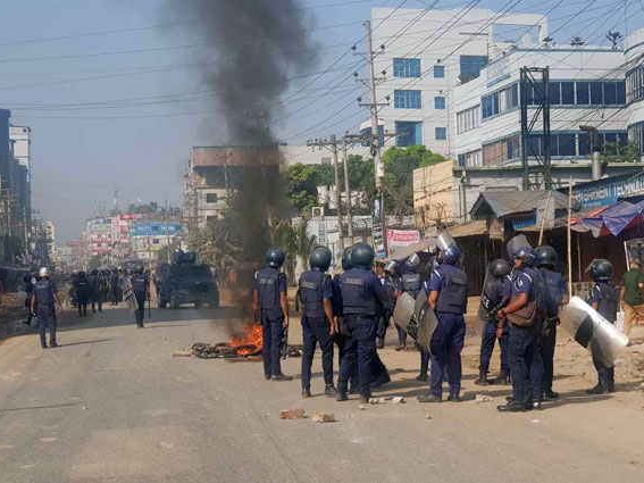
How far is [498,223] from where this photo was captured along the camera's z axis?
26.6m

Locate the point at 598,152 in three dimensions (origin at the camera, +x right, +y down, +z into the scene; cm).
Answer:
(1061, -341, 3094)

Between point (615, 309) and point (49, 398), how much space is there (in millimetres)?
7454

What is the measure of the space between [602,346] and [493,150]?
4393 cm

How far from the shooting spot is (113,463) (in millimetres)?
6700

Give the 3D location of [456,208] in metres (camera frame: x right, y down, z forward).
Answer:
(6.70, -1.65, 40.27)

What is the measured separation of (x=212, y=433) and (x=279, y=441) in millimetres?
815

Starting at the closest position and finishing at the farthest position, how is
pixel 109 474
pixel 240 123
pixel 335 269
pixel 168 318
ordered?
pixel 109 474
pixel 240 123
pixel 168 318
pixel 335 269

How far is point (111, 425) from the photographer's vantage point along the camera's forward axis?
8.47 m

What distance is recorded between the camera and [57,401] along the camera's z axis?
1034 cm

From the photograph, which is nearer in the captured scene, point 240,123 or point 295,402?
point 295,402

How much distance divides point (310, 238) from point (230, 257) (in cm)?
2645

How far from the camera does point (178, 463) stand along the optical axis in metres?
6.65

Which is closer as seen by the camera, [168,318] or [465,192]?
[168,318]

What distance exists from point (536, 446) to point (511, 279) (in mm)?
2323

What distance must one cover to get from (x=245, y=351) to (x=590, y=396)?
657cm

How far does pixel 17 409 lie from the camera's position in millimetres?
9839

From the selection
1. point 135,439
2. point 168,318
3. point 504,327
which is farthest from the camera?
point 168,318

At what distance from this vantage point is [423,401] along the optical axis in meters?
9.52

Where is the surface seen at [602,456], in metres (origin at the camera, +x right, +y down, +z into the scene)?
(2.31, 1.77, 6.63)

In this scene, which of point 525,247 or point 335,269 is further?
point 335,269

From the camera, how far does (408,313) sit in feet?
33.9

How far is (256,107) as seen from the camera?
58.0 ft
